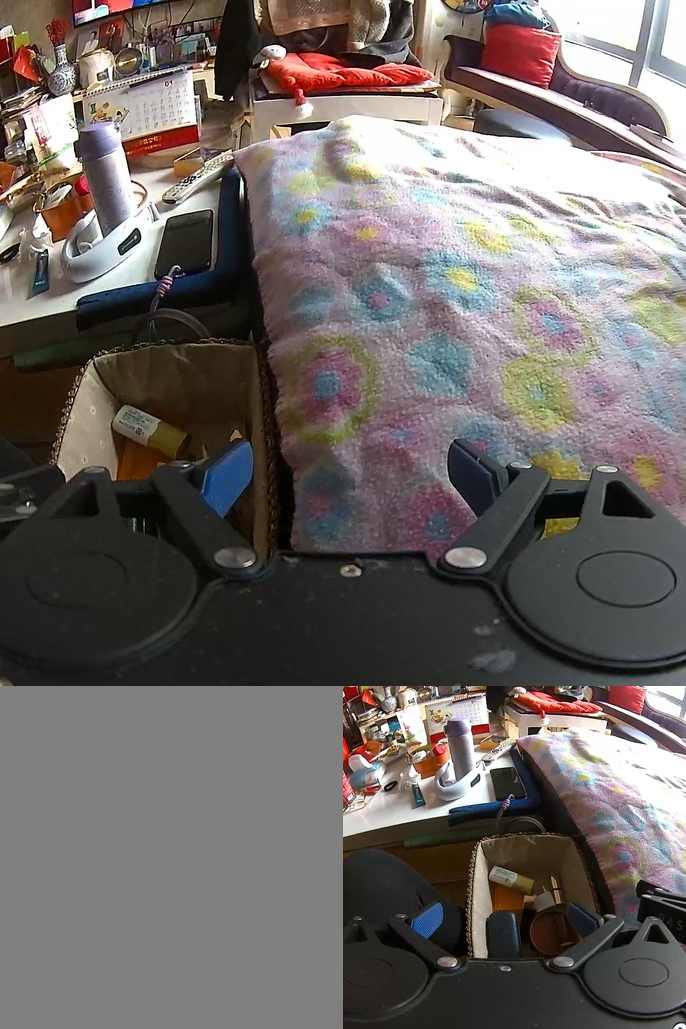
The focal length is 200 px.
The round brown lid @ [553, 933] sits 30 cm from the camera.
As the crow flies, the woven basket @ [475, 876] to the round brown lid @ [553, 933] is 16 cm.
The actual distance between the white table @ [380, 818] and the phone @ [507, 783] is close to 36 cm.
By my estimate, the purple flask @ [461, 749] is 42 cm from the camera.
The remote @ [499, 750] and the purple flask @ [461, 749] are 21 cm apart.
